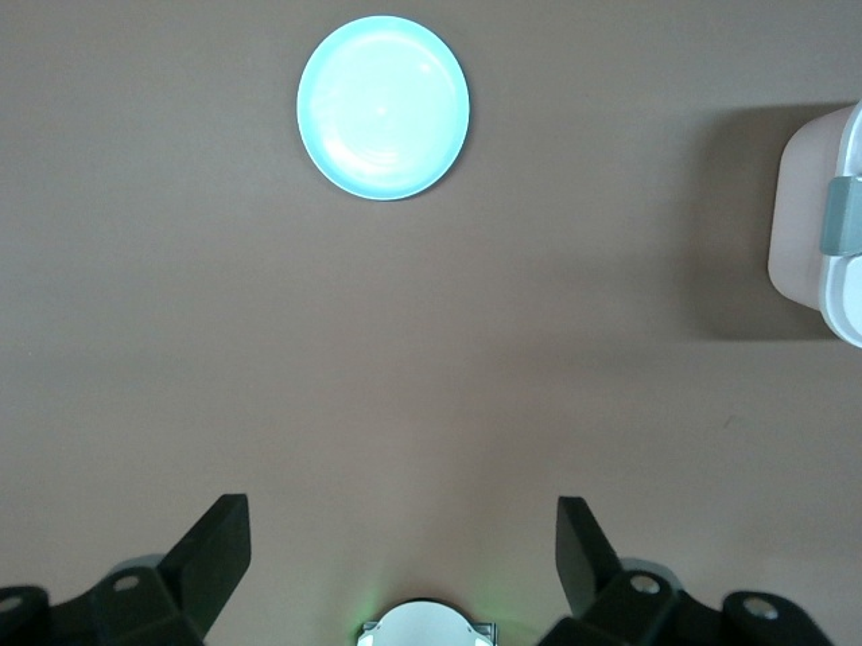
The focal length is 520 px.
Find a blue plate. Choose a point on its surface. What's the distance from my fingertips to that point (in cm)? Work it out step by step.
Where the fingertips would meet: at (402, 525), depth ≈ 16.4 cm
Blue plate: at (381, 97), depth ≈ 56.4 cm
Ahead = object depth - fingertip depth = 56.4 - 16.4 = 40.0 cm
Right of the fingertips ≈ -4.8 cm
Down from the fingertips ≈ -31.3 cm
Total distance = √(ahead² + right² + down²) = √(40.0² + (-4.8)² + (-31.3)²) = 51.0 cm
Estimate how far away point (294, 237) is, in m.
0.608
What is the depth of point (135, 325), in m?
0.641
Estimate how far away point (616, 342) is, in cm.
61.8
